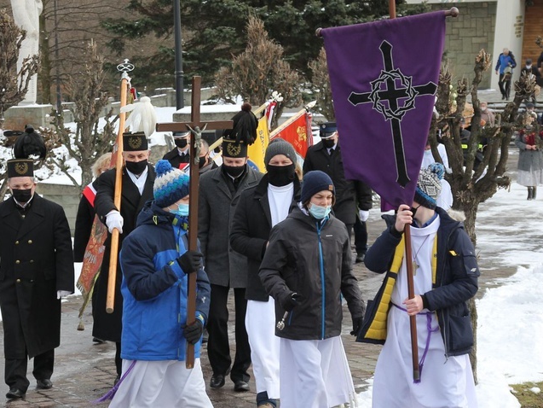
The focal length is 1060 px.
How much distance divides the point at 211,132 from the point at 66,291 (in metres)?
6.88

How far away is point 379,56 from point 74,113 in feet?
46.2

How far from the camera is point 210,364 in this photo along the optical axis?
8.90 metres

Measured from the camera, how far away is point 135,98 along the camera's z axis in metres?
9.30

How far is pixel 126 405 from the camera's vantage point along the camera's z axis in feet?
20.0

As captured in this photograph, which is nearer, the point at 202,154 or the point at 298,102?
the point at 202,154

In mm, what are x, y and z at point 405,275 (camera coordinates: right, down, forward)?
(760, 404, 6011)

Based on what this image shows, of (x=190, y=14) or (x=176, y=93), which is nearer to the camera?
(x=176, y=93)

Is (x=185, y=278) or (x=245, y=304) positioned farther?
(x=245, y=304)

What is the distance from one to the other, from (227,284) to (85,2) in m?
33.9

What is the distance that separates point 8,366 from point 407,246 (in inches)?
142

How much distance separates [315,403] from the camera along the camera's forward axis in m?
6.51

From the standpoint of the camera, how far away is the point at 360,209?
13.2 m

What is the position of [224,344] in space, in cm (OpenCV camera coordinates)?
(-36, 108, 814)

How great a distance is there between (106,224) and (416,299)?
302cm

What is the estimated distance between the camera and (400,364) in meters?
6.02

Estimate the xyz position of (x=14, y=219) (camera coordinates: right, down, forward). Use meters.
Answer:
(-1.96, 0.12, 8.04)

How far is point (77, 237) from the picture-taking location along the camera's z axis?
871 centimetres

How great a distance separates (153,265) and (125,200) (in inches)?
92.7

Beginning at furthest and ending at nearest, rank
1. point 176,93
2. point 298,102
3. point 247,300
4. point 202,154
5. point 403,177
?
point 298,102
point 176,93
point 202,154
point 247,300
point 403,177

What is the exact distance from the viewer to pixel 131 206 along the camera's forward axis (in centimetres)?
836

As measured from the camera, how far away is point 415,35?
581 centimetres

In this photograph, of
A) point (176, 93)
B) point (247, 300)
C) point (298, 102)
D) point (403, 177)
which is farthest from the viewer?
point (298, 102)
